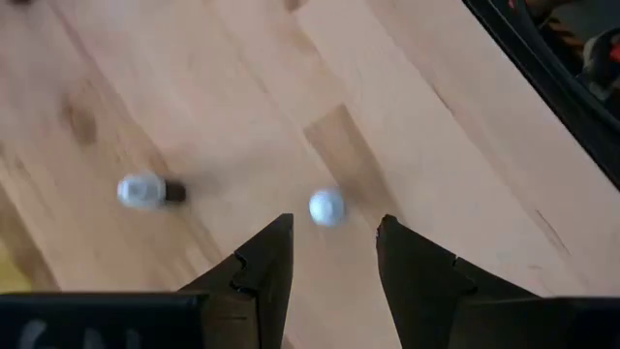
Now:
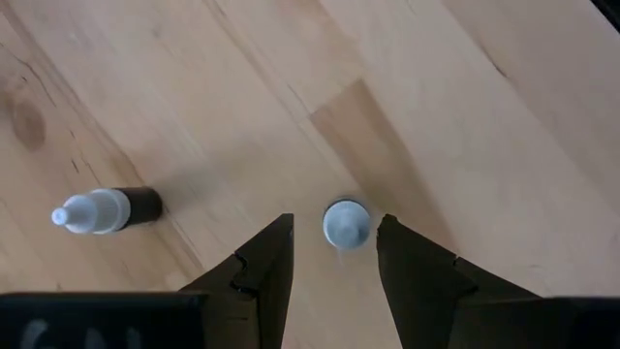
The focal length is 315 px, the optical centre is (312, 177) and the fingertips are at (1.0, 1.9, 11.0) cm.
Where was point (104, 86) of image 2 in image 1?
[146, 99]
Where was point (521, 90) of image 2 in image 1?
[464, 123]
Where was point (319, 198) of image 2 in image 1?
[308, 193]
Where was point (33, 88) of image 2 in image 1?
[90, 99]
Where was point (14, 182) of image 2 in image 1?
[69, 170]
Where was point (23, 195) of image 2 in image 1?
[76, 180]
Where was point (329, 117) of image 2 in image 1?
[318, 132]
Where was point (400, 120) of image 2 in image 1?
[372, 137]
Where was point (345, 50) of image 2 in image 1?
[331, 82]
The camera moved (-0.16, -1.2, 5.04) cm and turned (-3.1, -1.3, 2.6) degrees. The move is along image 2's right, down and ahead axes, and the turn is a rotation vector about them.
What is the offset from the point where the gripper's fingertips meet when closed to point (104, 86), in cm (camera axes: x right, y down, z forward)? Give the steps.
Same point in image 1: (146, 99)
Lens distortion: small
Corrected for the turn = (146, 99) rotated by (3.1, 1.3, -2.6) degrees = (149, 89)
Disparity in x = 149 − 104 = 45 px
Pixels from centre = 149 − 312 = -163 px
Depth = (focal length × move right − pixels from centre × move ahead) ÷ disparity = (315 × (-0.16) − (-163) × 5.04) ÷ 45 = (-50.4 − (-821.52)) ÷ 45 = 771.12 ÷ 45 = 17.1 cm
Right of the camera = (x − centre x) × depth ÷ focal length = (104 − 312) × 17.1 ÷ 315 = -11.3 cm
Down from the camera = (y − centre y) × depth ÷ focal length = (86 − 177) × 17.1 ÷ 315 = -4.9 cm
From the fingertips = (right, down, depth) − fingertips = (-11.3, -4.9, 17.1) − (1.0, 1.9, 11.0) = (-12.3, -6.8, 6.1) cm
Between the fingers? no
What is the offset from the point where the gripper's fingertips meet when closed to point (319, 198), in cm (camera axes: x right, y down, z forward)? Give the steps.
Same point in image 1: (308, 193)
Lens distortion: small
Corrected for the turn = (308, 193) rotated by (3.1, 1.3, -2.6) degrees = (315, 176)
Disparity in y = 176 − 198 = -22 px
Pixels from centre = 176 − 177 = -1 px
Depth = (focal length × move down − pixels from centre × move ahead) ÷ disparity = (315 × (-1.2) − (-1) × 5.04) ÷ (-22) = (-378 − (-5.04)) ÷ (-22) = -372.96 ÷ (-22) = 17.0 cm
Right of the camera = (x − centre x) × depth ÷ focal length = (319 − 312) × 17.0 ÷ 315 = 0.4 cm
Down from the camera = (y − centre y) × depth ÷ focal length = (198 − 177) × 17.0 ÷ 315 = 1.1 cm
From the fingertips = (right, down, depth) − fingertips = (0.4, 1.1, 17.0) − (1.0, 1.9, 11.0) = (-0.6, -0.8, 6.0) cm
Between the fingers? no
